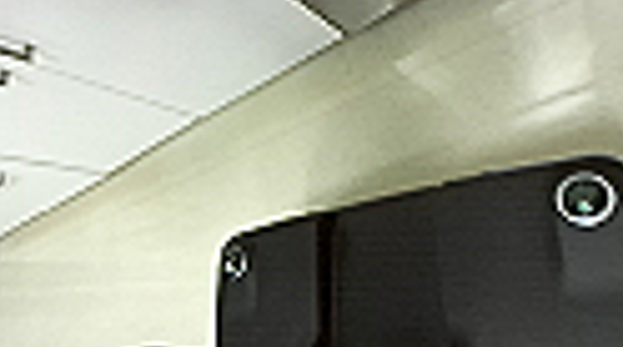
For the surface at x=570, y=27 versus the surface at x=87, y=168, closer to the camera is the surface at x=570, y=27.
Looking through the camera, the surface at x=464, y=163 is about 0.855m away.
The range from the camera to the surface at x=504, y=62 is 0.839m.
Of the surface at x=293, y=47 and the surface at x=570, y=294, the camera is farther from the surface at x=293, y=47.
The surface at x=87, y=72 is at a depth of 0.971m.
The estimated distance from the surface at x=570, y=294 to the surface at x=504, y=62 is 0.506m.
